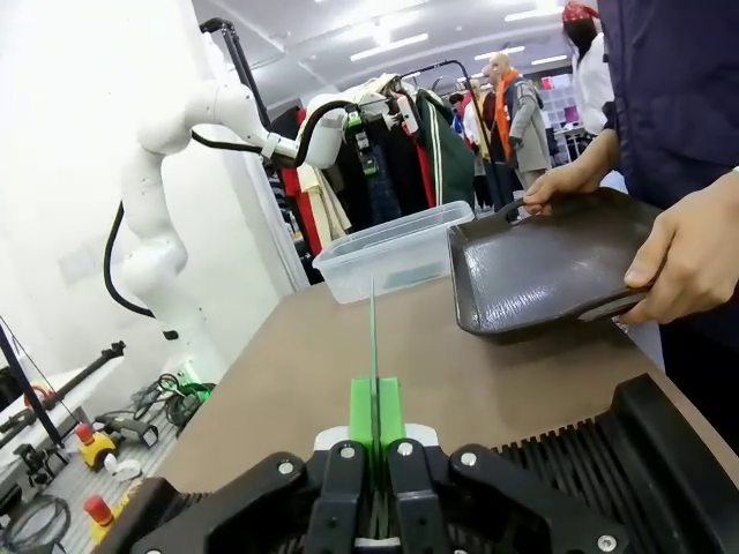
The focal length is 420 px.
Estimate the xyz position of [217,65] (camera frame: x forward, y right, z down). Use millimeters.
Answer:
(2062, -885, -1278)

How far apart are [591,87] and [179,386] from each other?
237.6cm

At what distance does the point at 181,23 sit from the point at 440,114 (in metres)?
1.44

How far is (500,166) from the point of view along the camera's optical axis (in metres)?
3.58

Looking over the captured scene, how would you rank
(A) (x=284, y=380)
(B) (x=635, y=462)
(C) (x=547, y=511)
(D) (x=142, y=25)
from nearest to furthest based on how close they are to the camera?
(C) (x=547, y=511) < (B) (x=635, y=462) < (A) (x=284, y=380) < (D) (x=142, y=25)

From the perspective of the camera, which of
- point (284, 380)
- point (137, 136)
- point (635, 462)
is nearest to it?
point (635, 462)

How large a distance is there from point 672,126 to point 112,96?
244.9 centimetres

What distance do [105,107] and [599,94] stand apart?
2.74 meters

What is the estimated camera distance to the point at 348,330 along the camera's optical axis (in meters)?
0.71

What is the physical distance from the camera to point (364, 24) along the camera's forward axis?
400.3 cm

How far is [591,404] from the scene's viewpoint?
0.33 m

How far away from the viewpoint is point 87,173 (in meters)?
1.95

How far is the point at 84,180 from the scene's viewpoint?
1956mm

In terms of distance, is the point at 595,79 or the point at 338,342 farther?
the point at 595,79

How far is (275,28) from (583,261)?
384.1cm

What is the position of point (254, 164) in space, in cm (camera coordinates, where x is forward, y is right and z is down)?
(225.7, -66.5, -69.7)

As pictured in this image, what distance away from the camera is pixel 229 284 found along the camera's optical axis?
2092 mm

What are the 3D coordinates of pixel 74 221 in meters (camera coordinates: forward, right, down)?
(2.022, -1.768, -0.388)

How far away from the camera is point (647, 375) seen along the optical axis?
0.27 meters

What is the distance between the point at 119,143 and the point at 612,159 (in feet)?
7.50

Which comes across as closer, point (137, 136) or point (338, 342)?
point (338, 342)

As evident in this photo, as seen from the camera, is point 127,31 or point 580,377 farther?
point 127,31

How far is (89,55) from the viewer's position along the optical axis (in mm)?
1734
